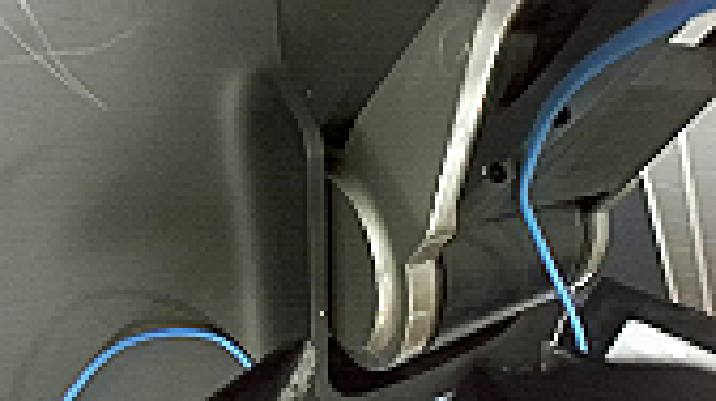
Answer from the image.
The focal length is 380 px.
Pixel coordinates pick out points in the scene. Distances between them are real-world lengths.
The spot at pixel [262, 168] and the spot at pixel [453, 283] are 4.8 inches apart.
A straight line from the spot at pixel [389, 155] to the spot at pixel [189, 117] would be 4.4 inches long.
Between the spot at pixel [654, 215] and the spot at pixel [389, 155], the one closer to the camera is the spot at pixel [389, 155].
